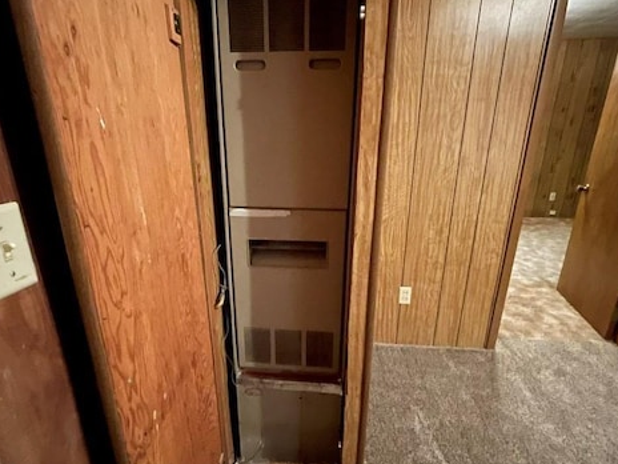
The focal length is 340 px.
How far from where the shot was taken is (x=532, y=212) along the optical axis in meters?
5.45

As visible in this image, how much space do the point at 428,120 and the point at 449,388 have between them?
1.48 m

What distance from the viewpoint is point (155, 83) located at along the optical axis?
674 mm

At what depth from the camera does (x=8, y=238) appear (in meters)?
0.43

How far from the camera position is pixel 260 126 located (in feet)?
3.35

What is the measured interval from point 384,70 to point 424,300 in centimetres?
169

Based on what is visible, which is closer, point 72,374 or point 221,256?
point 72,374

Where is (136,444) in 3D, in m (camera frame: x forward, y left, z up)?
(0.59, 0.32, -0.39)

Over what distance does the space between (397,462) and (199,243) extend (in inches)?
51.2

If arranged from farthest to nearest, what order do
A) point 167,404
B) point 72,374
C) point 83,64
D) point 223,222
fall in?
point 223,222
point 167,404
point 72,374
point 83,64

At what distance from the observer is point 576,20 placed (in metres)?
3.85

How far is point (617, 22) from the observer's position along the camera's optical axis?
396 cm

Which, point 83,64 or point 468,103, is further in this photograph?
point 468,103

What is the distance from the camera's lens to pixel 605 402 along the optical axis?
1789 millimetres

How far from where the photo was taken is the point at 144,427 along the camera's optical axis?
0.62 m

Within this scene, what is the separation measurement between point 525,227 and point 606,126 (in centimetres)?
276

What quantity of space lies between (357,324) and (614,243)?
88.2 inches

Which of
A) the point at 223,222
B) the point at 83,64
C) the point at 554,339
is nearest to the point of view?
the point at 83,64

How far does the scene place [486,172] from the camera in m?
1.91

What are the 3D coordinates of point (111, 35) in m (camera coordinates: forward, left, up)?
(0.54, 0.32, 0.31)

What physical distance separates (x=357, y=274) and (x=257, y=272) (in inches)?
15.0

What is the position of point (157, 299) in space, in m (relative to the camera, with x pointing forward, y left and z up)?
(0.68, 0.32, -0.14)

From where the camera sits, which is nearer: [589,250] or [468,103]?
[468,103]
